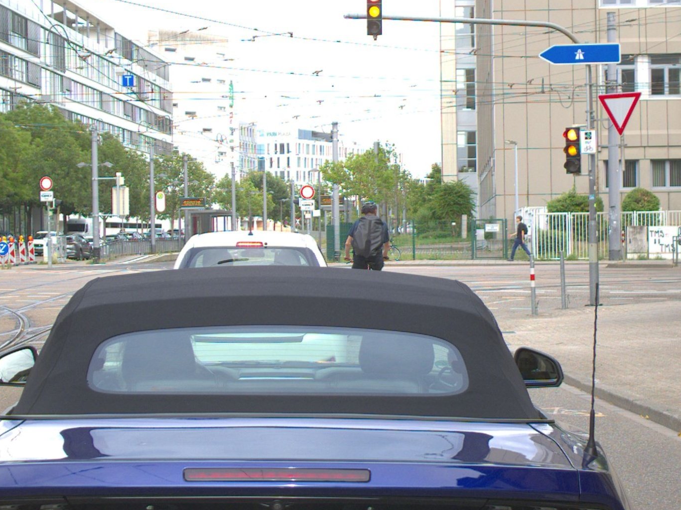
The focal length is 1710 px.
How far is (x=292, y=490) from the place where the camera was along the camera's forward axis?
141 inches

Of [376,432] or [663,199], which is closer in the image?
[376,432]

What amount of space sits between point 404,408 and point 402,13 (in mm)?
25684

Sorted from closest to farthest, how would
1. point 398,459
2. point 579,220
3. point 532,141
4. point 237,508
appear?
point 237,508
point 398,459
point 579,220
point 532,141

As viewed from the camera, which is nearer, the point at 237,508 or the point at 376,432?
the point at 237,508

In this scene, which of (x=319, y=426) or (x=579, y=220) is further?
(x=579, y=220)

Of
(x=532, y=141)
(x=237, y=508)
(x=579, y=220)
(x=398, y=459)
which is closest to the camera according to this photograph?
(x=237, y=508)

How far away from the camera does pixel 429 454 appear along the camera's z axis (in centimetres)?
412

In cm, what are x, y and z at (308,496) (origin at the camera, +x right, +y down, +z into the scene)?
(-7, 51, 360)

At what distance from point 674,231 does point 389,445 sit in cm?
6623

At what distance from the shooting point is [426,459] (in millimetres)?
4019

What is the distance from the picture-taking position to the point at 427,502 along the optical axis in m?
3.59

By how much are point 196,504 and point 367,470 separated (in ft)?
1.52

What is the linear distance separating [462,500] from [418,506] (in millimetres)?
112

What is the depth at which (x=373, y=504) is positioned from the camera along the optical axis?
139 inches

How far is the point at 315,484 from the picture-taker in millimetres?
3754

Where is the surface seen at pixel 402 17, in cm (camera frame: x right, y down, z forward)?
(107, -410, 2967)

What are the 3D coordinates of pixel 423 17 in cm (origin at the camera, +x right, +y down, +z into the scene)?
(145, -409, 2961)

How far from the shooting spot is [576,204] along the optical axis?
2918 inches

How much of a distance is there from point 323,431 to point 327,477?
0.34 meters

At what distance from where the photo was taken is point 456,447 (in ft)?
13.7

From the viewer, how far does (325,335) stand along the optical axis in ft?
15.0

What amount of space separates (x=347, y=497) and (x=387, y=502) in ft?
0.27
